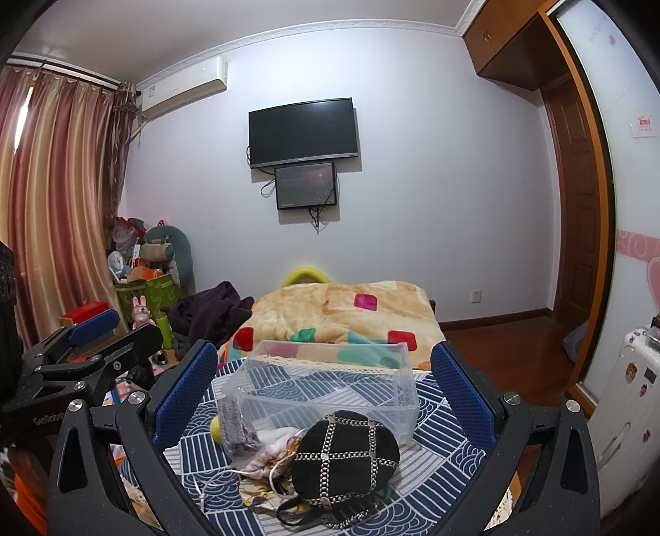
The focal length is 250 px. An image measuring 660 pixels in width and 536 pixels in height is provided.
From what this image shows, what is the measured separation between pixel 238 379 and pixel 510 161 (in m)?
2.135

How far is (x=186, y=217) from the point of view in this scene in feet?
5.726

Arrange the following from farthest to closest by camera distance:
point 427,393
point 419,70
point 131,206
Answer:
point 131,206, point 419,70, point 427,393

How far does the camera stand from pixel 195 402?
86 mm

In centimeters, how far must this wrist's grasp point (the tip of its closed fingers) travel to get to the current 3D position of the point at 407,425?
21.7

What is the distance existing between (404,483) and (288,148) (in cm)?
169.8

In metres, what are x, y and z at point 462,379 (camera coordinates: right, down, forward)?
(0.055, 0.041, 0.083)

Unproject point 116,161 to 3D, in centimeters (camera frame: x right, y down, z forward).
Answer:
(-176.9, -97.4, 149.1)

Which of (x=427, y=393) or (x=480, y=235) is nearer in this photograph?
(x=427, y=393)

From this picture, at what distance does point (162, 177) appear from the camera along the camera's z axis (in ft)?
5.550

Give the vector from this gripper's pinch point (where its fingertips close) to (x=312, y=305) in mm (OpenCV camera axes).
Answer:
(-38, 77, 792)

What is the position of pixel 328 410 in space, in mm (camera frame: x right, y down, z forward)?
(7, 159, 269)

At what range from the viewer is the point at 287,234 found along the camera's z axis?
1706 millimetres

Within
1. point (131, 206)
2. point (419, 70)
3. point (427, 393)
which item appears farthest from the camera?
point (131, 206)

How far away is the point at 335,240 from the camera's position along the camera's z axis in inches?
66.38

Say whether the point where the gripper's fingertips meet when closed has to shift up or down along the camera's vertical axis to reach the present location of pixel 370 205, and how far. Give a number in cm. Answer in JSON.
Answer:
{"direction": "up", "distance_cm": 48.2}

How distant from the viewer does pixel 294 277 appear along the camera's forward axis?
1740mm

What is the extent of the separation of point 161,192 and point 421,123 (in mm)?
2052

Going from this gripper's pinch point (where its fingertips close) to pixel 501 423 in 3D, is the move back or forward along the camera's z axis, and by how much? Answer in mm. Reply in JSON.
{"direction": "back", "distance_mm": 71}

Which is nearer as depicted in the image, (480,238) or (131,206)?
(480,238)

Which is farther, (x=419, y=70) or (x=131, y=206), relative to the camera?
(x=131, y=206)

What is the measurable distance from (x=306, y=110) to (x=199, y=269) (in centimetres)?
140.7

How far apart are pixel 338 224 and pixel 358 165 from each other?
41.8cm

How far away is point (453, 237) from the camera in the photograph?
1.594 metres

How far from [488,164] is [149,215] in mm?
2706

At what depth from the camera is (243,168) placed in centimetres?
162.7

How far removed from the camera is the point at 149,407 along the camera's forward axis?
0.063 meters
